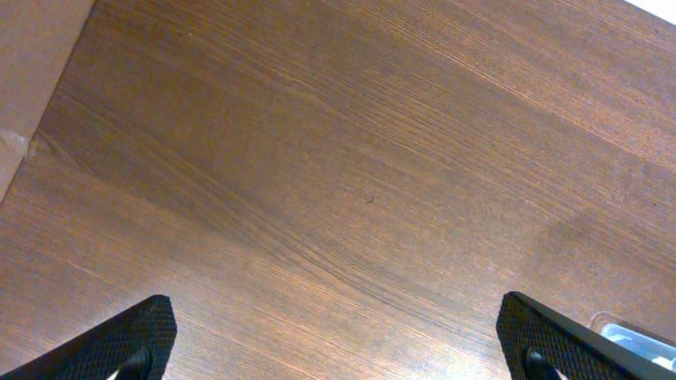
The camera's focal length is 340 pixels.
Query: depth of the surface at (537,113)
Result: 37.5 cm
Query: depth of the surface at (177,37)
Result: 36.6 cm
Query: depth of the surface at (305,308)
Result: 37.1 cm
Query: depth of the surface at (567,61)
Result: 37.6 cm
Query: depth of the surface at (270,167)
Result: 36.9 cm
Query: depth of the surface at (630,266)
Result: 37.9 cm
